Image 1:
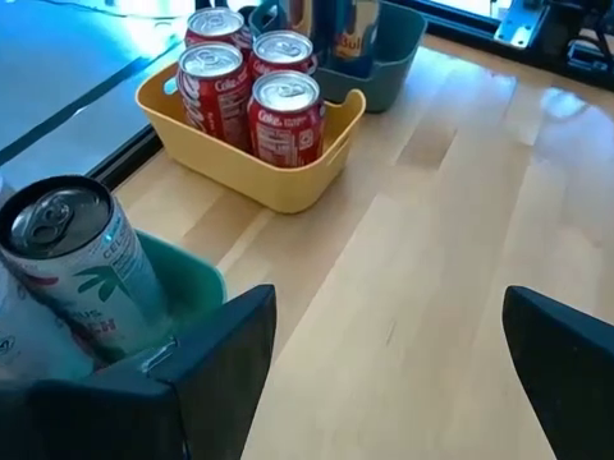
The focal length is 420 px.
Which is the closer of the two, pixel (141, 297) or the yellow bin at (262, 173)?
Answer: pixel (141, 297)
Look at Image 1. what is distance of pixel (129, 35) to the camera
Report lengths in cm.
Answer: 229.1
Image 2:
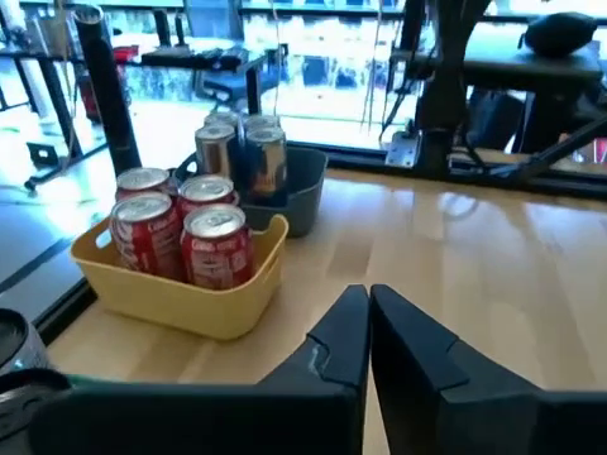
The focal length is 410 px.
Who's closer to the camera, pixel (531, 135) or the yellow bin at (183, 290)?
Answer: yellow bin at (183, 290)
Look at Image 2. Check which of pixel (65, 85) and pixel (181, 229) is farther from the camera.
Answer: pixel (65, 85)
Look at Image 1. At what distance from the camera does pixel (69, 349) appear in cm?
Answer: 25.8
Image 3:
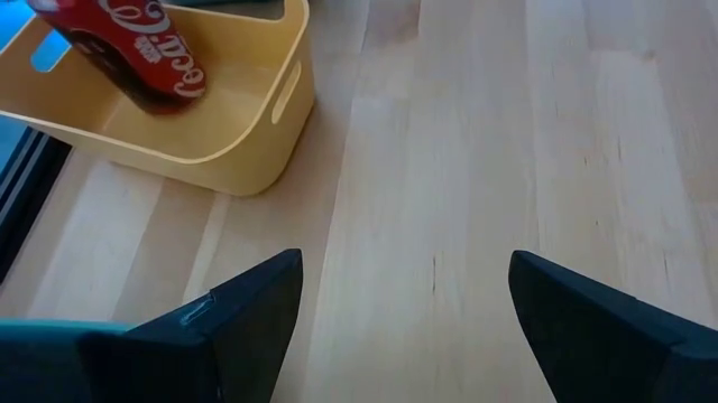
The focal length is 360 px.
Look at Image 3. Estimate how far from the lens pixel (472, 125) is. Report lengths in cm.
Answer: 27.8
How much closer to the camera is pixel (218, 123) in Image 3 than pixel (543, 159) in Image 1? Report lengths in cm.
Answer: 18.3
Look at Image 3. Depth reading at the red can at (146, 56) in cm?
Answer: 25.9
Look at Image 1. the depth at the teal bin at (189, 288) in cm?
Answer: 32.8
